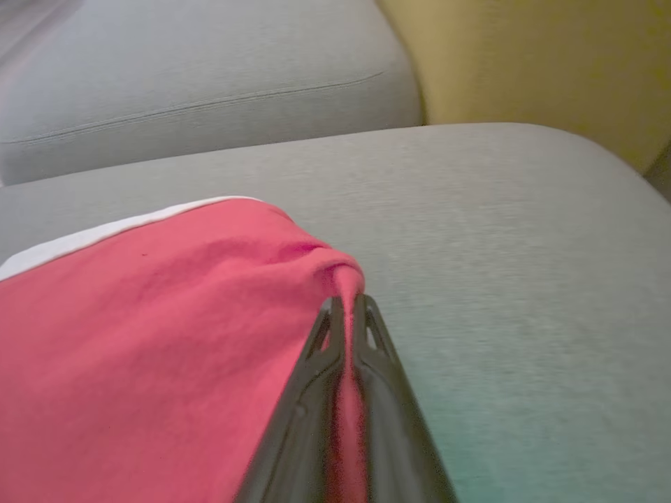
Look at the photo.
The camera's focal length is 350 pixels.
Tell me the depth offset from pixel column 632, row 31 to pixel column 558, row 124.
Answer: 6.9 centimeters
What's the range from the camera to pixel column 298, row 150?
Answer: 30.0 centimeters
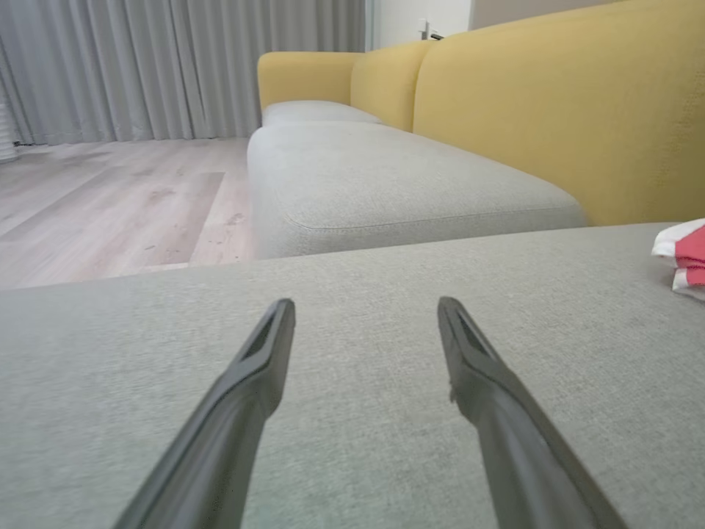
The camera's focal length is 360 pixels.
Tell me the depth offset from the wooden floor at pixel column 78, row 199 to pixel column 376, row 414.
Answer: -153.3 centimeters
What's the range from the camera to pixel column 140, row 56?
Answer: 293.7 centimeters
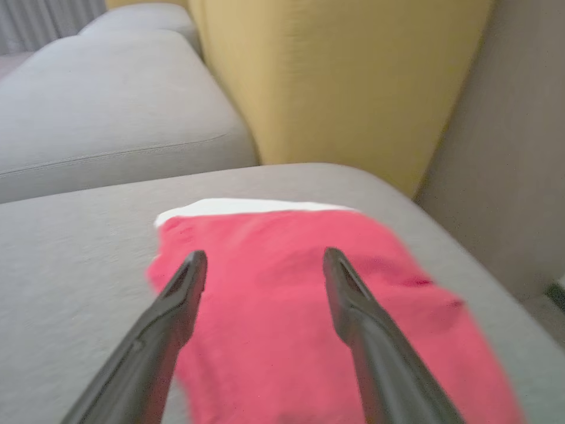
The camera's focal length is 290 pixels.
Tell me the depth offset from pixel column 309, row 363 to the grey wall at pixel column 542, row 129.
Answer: 24.2 centimeters
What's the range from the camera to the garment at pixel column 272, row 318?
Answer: 18.6 centimeters
